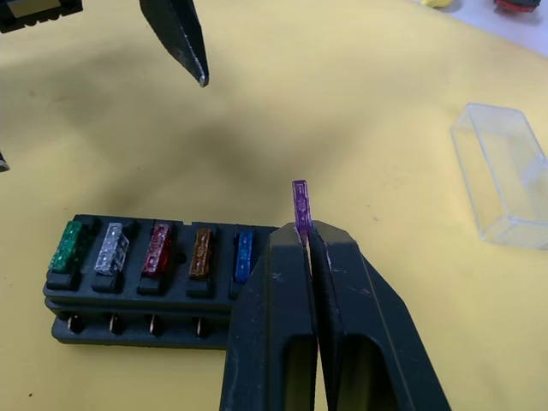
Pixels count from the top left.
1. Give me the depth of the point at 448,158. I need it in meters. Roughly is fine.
0.23
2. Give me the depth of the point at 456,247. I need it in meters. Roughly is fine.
0.19
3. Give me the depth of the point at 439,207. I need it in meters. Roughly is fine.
0.20
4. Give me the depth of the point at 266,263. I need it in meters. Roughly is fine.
0.07
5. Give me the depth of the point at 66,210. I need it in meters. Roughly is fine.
0.17
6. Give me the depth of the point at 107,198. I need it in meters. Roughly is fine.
0.18
